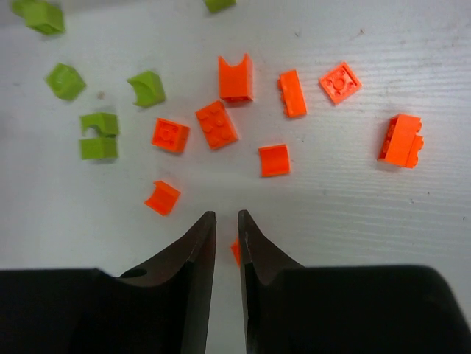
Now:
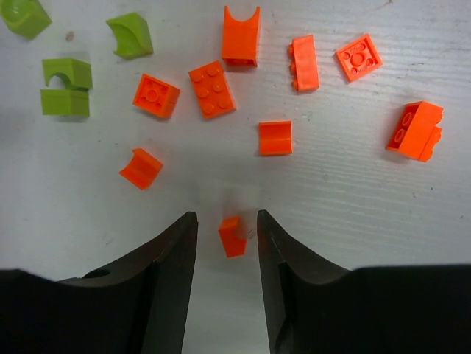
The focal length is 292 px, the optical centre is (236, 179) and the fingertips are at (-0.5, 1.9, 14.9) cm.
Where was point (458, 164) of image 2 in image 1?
[450, 168]
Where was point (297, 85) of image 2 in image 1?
[288, 112]
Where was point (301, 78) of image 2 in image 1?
[290, 106]
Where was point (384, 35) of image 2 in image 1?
[360, 61]
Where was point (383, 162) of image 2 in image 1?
[377, 172]
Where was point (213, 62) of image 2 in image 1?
[215, 101]
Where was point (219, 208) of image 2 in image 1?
[231, 227]
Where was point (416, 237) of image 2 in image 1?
[422, 241]
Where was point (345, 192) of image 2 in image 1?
[345, 204]
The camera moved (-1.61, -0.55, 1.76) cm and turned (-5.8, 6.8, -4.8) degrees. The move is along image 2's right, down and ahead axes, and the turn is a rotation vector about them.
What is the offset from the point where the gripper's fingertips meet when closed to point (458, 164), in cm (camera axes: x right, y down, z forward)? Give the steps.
Same point in image 1: (450, 168)
Lens distortion: small
Corrected for the turn = (450, 168) rotated by (5.8, -6.8, 4.8) degrees = (403, 156)
Shift in x = 403 - 458 = -55 px
Pixels from centre = 403 - 236 = 167 px
Depth = (focal length * move right - pixels from centre * move ahead) / shift = (292 * (-1.61) - 167 * 1.76) / (-55) = (-470.12 - 293.92) / (-55) = -764.04 / (-55) = 13.9 cm
Right of the camera = (x - centre x) * depth / focal length = (458 - 236) * 13.9 / 292 = 10.6 cm
Down from the camera = (y - centre y) * depth / focal length = (164 - 179) * 13.9 / 292 = -0.7 cm
Offset = (right, down, depth) - fingertips = (10.6, -0.7, 13.9) - (-0.5, 1.9, 14.9) = (11.1, -2.6, -1.0) cm
Is that point where the fingertips would close? no
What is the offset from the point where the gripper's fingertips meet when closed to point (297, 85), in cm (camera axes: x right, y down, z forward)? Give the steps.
Same point in image 1: (288, 112)
Lens distortion: small
Corrected for the turn = (288, 112) rotated by (5.8, -6.8, 4.8) degrees = (261, 85)
Shift in x = 261 - 297 = -36 px
Pixels from centre = 261 - 236 = 25 px
Depth = (focal length * move right - pixels from centre * move ahead) / shift = (292 * (-1.61) - 25 * 1.76) / (-36) = (-470.12 - 44) / (-36) = -514.12 / (-36) = 14.3 cm
Right of the camera = (x - centre x) * depth / focal length = (297 - 236) * 14.3 / 292 = 3.0 cm
Down from the camera = (y - centre y) * depth / focal length = (85 - 179) * 14.3 / 292 = -4.6 cm
Offset = (right, down, depth) - fingertips = (3.0, -4.6, 14.3) - (-0.5, 1.9, 14.9) = (3.5, -6.5, -0.6) cm
Is that point where the fingertips would close? no
